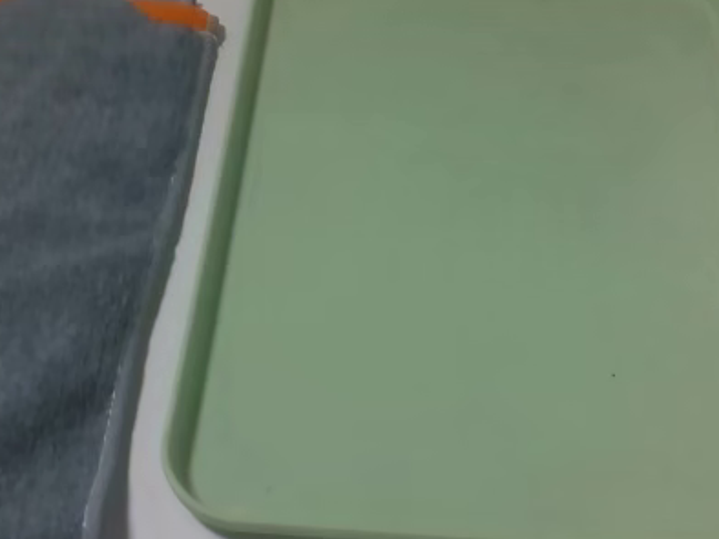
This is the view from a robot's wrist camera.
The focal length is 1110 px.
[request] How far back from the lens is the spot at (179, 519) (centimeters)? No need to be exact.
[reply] Roughly 40cm.
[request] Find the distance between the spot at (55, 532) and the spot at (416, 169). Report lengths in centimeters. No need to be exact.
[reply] Roughly 24cm.
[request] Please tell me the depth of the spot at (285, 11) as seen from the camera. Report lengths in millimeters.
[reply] Close to 610mm.
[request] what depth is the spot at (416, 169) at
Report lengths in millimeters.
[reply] It's 532mm away.
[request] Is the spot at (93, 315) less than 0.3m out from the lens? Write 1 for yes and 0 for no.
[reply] 0
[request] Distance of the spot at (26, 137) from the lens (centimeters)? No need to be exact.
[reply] 53cm.
